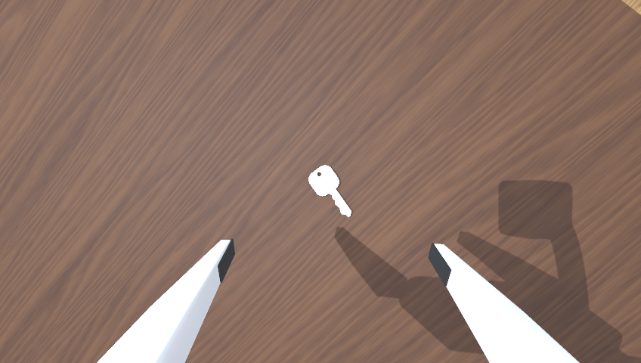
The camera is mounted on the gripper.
The straight-line distance between the gripper tips and the key is 10 centimetres.
The lateral shift required before the jaws line up with the spot at 175,134 is 15 centimetres left.
The gap between the jaw tips and the spot at 86,307 is about 33 centimetres.
Straight-line range from the fingertips to the spot at 390,252: 11 centimetres.
The forward offset of the spot at 175,134 from the gripper's fingertips along the gripper's pointing direction is 14 centimetres.
